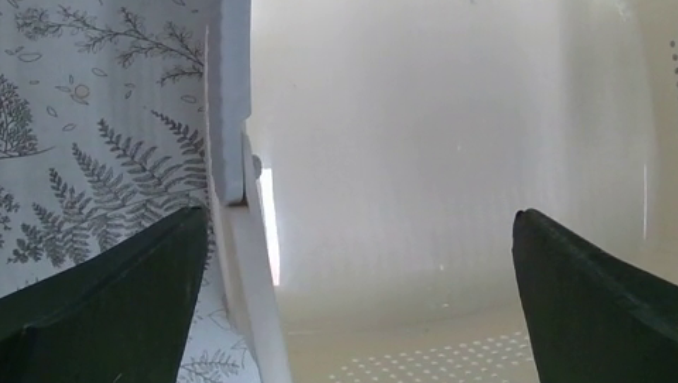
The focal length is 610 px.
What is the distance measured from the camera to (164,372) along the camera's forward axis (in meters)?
0.125

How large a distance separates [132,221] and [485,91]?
25.2 centimetres

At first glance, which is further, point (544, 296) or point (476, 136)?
point (476, 136)

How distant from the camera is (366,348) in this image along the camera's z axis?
1.322ft

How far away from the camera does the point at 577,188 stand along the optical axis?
1.510ft

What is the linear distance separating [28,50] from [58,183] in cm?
7.5

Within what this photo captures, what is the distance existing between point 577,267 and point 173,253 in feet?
0.256

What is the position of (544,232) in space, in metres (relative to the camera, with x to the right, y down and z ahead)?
(0.043, 0.008, 0.125)

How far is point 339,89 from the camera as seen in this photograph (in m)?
0.396

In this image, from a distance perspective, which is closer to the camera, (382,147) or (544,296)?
(544,296)

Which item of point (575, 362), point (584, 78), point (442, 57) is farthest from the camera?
point (584, 78)

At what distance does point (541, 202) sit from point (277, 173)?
0.663ft

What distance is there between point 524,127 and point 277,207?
0.194 m

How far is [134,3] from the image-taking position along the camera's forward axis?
35.3 centimetres

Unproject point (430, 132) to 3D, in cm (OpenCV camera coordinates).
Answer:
(6.4, -4.2, 41.8)

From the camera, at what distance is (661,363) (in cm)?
7.6

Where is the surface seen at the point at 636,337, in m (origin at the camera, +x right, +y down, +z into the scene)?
(0.041, 0.020, 0.083)

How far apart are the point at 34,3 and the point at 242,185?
231 mm

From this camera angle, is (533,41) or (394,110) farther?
(533,41)

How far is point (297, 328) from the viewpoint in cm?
39.3

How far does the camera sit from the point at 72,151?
0.347 metres

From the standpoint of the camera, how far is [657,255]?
1.592ft

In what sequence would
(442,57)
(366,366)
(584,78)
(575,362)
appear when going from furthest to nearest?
(584,78), (442,57), (366,366), (575,362)
